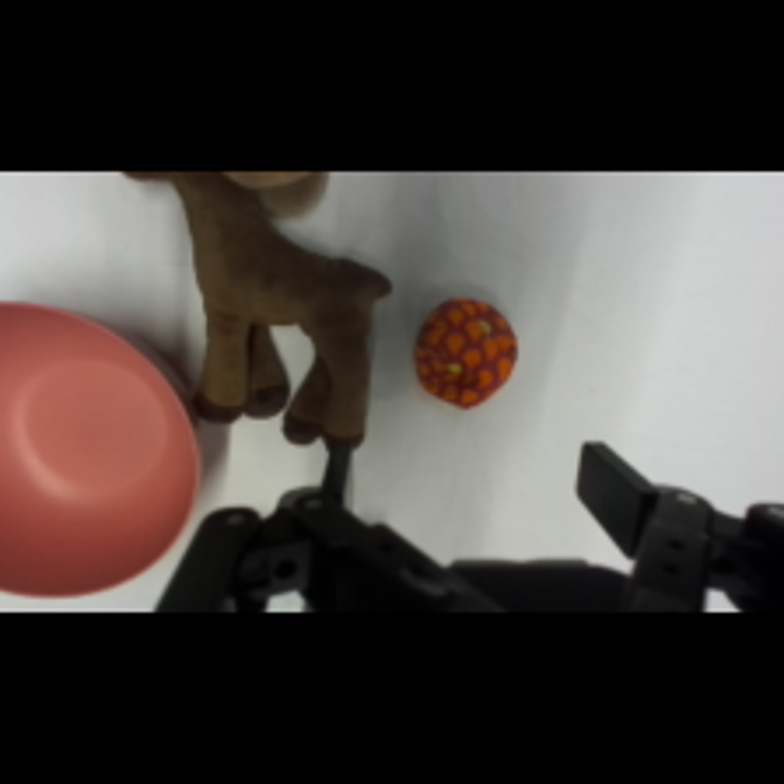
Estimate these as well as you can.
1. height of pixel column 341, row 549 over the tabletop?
Approx. 21.6 centimeters.
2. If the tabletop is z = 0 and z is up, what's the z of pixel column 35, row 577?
Approx. 4.6 centimeters.
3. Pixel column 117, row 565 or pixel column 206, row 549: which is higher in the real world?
Pixel column 206, row 549.
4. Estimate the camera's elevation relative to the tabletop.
Approx. 29.5 centimeters.
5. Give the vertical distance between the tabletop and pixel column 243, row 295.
Approx. 5.2 centimeters.
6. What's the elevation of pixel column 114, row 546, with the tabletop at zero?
Approx. 2.9 centimeters.
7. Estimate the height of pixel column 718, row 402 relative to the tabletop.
Approx. 0.0 centimeters.
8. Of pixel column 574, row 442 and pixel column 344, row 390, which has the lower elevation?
Pixel column 574, row 442.
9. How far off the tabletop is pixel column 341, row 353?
Approx. 4.6 centimeters.
